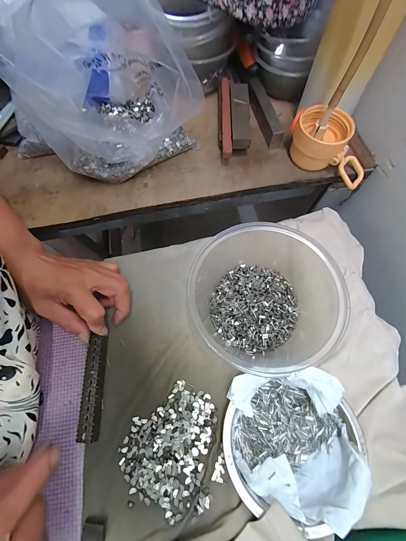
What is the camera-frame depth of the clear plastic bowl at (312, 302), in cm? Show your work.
Opposite edges: (187, 301), (349, 301)
Physical size across the view ~ 16.8 cm
Size in pixels = 349 - 187 = 162 px
Focal length ~ 230 px
Distance = focal length * physical size / size in pixels = 230 * 16.8 / 162 = 23.9 cm
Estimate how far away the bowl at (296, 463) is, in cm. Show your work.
Opposite edges: (311, 367), (311, 539)
Physical size across the view ~ 15.6 cm
Size in pixels = 539 - 367 = 172 px
Distance = focal length * physical size / size in pixels = 230 * 15.6 / 172 = 20.9 cm
